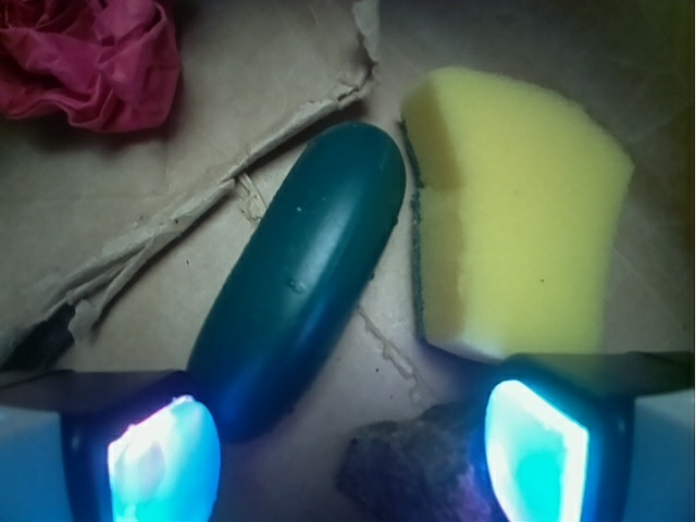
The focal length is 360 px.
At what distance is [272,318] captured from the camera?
65mm

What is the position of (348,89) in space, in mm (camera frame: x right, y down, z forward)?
(4, -43, 87)

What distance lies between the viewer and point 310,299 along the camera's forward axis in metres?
0.066

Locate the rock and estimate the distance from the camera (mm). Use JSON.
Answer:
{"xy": [408, 467], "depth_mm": 66}

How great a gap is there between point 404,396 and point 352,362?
1.4cm

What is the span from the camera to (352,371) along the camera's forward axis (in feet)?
0.277

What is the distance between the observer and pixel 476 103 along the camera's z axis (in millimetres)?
66

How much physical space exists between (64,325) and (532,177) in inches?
4.12

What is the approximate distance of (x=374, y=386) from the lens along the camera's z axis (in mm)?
84

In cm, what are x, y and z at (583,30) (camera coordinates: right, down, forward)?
(6.3, -5.9, 8.1)

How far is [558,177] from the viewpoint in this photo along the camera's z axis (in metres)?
0.063

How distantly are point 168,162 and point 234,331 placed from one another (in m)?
0.051

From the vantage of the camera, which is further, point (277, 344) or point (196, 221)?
point (196, 221)

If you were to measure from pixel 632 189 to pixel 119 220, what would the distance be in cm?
13.3

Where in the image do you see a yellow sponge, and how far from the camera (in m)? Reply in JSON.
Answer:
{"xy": [511, 239], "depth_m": 0.062}

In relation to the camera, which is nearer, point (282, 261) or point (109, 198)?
point (282, 261)

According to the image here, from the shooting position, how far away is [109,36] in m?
0.065

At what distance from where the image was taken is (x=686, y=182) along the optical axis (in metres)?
0.082
